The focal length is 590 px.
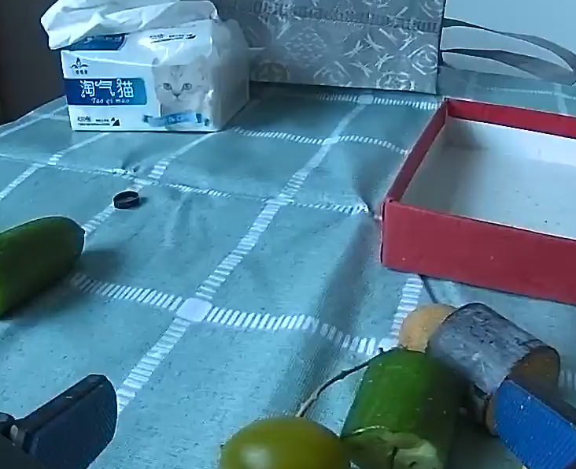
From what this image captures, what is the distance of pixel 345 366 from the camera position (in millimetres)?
219

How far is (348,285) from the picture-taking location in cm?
26.1

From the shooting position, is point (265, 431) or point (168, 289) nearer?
point (265, 431)

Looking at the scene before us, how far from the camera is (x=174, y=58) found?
410 millimetres

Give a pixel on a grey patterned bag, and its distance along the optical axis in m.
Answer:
(322,17), 0.506 m

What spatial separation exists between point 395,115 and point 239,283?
10.00 inches

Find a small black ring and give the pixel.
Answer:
[126, 201]

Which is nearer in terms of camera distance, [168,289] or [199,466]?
[199,466]

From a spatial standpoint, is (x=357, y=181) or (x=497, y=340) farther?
(x=357, y=181)

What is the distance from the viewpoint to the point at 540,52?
1.850ft

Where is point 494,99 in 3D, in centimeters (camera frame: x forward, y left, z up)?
(51.2, -19.0, 12.5)

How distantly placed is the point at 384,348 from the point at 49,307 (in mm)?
149

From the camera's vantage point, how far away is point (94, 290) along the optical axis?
26.4 centimetres

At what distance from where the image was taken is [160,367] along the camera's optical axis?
0.721 feet

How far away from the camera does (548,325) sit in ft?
0.761

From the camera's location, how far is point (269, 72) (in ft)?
1.685

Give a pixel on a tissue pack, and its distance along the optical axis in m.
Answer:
(156, 80), 0.418 m

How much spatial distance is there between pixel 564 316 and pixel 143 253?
8.00 inches

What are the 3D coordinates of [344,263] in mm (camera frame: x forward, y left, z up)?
(274, -26, -14)

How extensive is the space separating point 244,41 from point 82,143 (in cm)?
15.8
